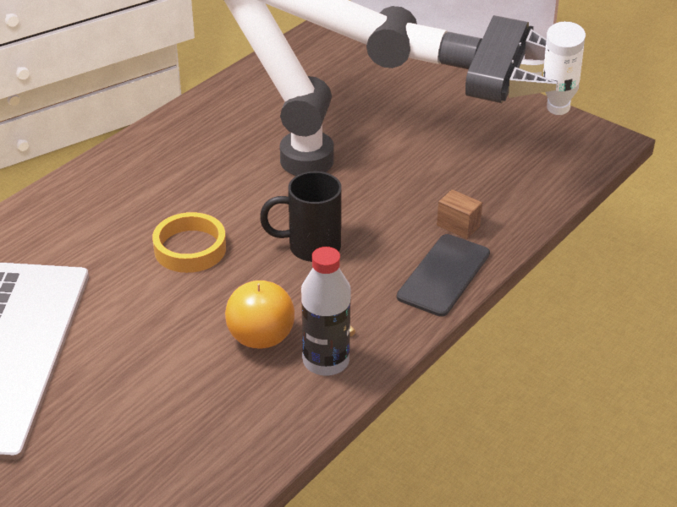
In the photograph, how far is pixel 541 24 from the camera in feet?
8.12

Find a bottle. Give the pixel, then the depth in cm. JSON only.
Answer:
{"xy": [564, 64], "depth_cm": 146.6}

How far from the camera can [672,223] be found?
106.60 inches

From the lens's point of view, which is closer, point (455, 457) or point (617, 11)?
point (455, 457)

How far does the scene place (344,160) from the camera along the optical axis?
169.1 centimetres

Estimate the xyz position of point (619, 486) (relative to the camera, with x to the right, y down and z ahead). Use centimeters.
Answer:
(50.4, 41.8, 213.3)

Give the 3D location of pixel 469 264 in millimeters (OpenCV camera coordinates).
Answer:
(166, 14, 1506)

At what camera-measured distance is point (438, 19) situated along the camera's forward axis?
8.161ft

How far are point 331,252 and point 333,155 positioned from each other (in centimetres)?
40.5

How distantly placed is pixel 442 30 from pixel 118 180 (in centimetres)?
49.1

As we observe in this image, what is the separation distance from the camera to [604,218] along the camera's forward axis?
2720 millimetres

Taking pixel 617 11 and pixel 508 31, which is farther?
pixel 617 11

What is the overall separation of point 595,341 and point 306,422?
1.23m

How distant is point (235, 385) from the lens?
4.448ft

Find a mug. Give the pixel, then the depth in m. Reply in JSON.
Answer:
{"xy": [309, 216], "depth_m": 1.474}

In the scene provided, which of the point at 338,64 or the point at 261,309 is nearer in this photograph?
the point at 261,309

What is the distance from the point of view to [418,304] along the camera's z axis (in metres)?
1.45

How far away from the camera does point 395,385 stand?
4.463ft

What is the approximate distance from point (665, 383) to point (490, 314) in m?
0.38
